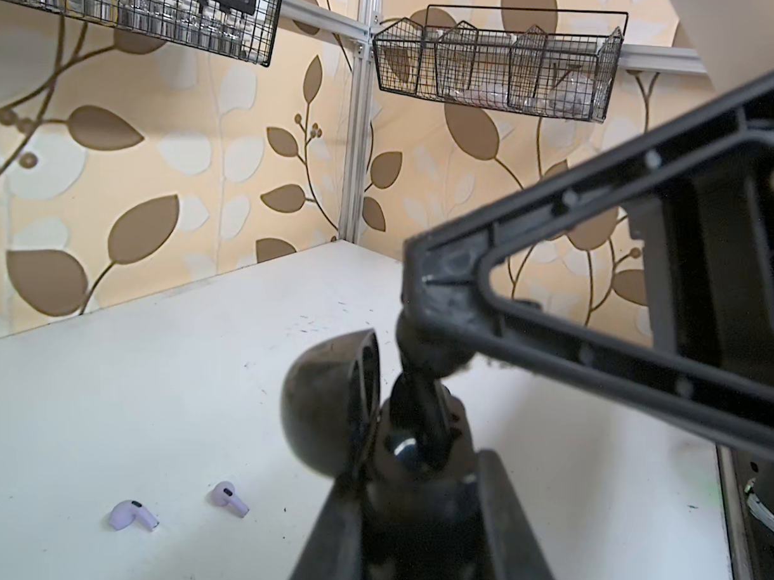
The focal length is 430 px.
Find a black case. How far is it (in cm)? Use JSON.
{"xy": [332, 406], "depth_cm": 8.1}
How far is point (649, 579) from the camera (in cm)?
31.9
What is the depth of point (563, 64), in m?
0.670
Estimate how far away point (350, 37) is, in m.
0.855
